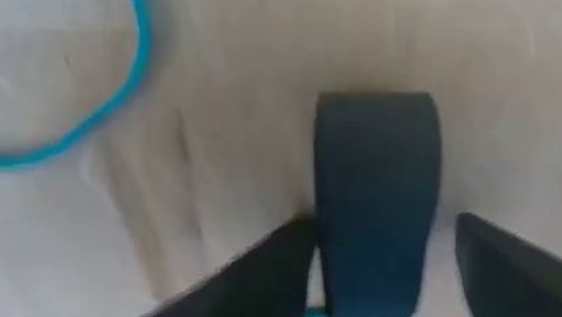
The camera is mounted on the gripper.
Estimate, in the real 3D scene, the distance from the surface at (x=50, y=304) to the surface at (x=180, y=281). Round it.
3 centimetres

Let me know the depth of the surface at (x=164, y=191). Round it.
9 centimetres

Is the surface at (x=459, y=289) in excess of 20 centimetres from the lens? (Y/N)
N

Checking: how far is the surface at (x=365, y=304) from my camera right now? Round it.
8 centimetres

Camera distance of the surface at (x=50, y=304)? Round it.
10 centimetres

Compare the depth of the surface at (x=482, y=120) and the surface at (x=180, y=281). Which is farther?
The surface at (x=180, y=281)

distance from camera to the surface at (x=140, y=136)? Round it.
8 centimetres

